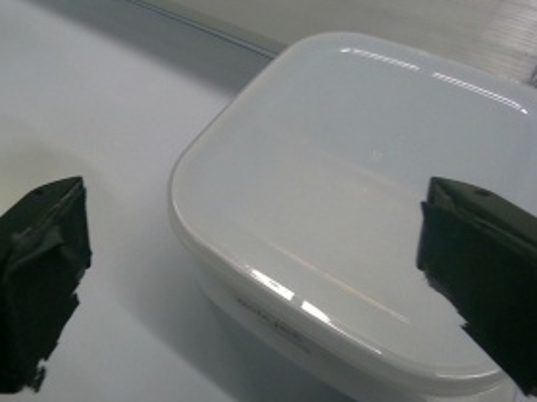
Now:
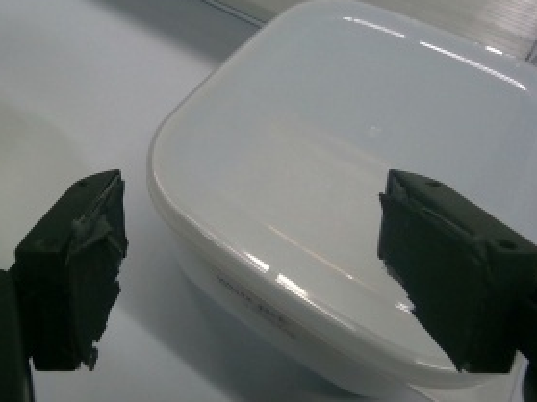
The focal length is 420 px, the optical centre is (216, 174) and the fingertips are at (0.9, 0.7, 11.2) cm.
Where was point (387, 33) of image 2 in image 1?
[392, 62]
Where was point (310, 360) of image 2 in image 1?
[336, 380]
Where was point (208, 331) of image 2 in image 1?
[232, 351]
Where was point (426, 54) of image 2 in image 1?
[429, 81]
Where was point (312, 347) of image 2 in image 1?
[337, 367]
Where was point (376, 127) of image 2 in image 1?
[378, 152]
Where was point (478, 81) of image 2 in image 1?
[479, 105]
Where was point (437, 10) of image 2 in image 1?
[442, 33]
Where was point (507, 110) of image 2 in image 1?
[506, 130]
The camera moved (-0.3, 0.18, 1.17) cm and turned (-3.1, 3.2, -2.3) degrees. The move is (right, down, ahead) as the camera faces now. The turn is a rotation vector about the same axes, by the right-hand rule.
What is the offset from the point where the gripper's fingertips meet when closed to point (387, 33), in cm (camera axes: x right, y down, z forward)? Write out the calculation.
Same point in image 1: (392, 62)
Lens distortion: small
With the camera's turn undone = (392, 62) rotated by (3.1, -3.2, 2.3) degrees = (372, 47)
Disparity in x = 372 − 387 = -15 px
Pixels from centre = 372 − 216 = 156 px
Depth = (focal length × move right − pixels from centre × move ahead) / disparity = (420 × (-0.3) − 156 × 1.17) / (-15) = (-126 − 182.52) / (-15) = -308.52 / (-15) = 20.6 cm
Right of the camera = (x − centre x) × depth / focal length = (387 − 216) × 20.6 / 420 = 8.4 cm
Down from the camera = (y − centre y) × depth / focal length = (33 − 174) × 20.6 / 420 = -6.9 cm
From the fingertips = (right, down, depth) − fingertips = (8.4, -6.9, 20.6) − (0.9, 0.7, 11.2) = (7.5, -7.6, 9.4) cm
Between the fingers? no
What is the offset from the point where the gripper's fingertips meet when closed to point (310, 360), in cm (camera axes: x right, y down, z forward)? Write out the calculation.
Same point in image 1: (336, 380)
Lens distortion: small
With the camera's turn undone = (336, 380) rotated by (3.1, -3.2, 2.3) degrees = (301, 354)
Disparity in x = 301 − 310 = -9 px, too small to triangulate
Depth by eye ≈ 14.7 cm
Right of the camera = (x − centre x) × depth / focal length = (310 − 216) × 14.7 / 420 = 3.3 cm
Down from the camera = (y − centre y) × depth / focal length = (360 − 174) × 14.7 / 420 = 6.5 cm
From the fingertips = (right, down, depth) − fingertips = (3.3, 6.5, 14.7) − (0.9, 0.7, 11.2) = (2.4, 5.8, 3.5) cm
Between the fingers? no
